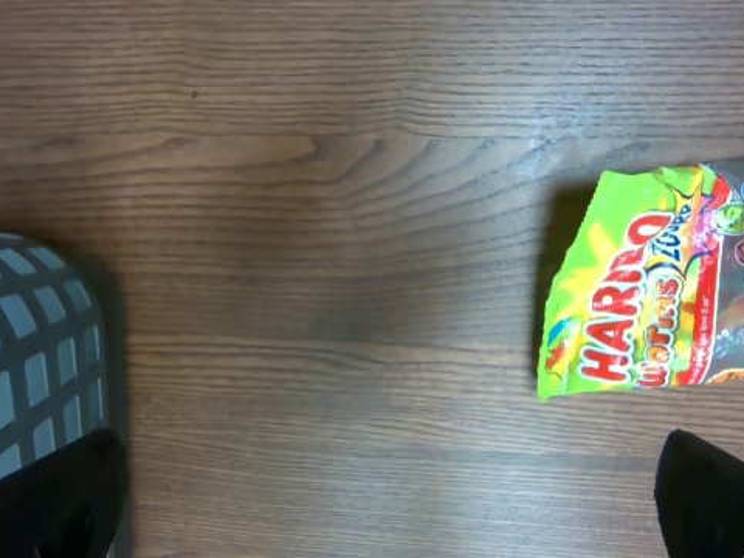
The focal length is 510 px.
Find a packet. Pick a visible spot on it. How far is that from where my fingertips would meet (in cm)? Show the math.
Where the fingertips would meet: pixel (379, 459), depth ≈ 9.5 cm
Packet: pixel (695, 285), depth ≈ 26.5 cm
Forward = object depth − fingertip depth = 26.5 − 9.5 = 17.0 cm
Right of the fingertips ≈ 16.6 cm
Down from the fingertips ≈ -3.1 cm
Straight-line distance = √(forward² + right² + down²) = √(17.0² + 16.6² + (-3.1)²) = 24.0 cm
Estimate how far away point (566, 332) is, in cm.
28.5
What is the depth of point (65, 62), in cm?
29.2
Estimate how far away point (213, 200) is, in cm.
30.2
